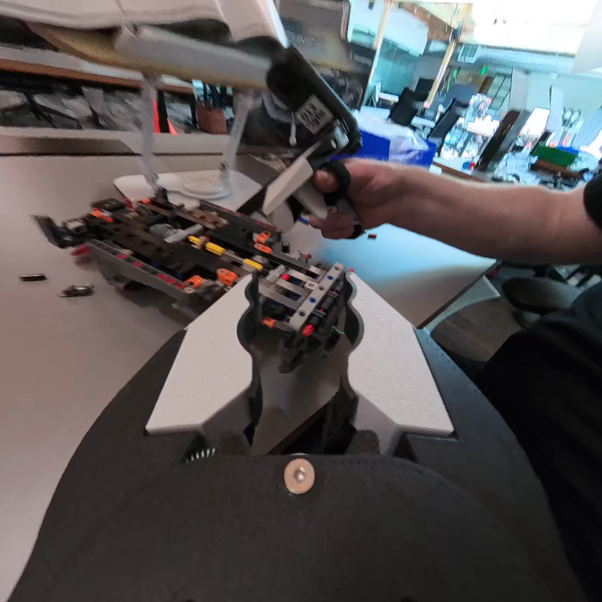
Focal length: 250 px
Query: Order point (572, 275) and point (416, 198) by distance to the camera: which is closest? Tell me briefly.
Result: I'd say point (416, 198).
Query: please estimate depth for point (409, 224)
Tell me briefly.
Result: It's roughly 32.5 centimetres from the lens.
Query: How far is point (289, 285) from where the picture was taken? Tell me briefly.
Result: Looks like 18.5 centimetres.
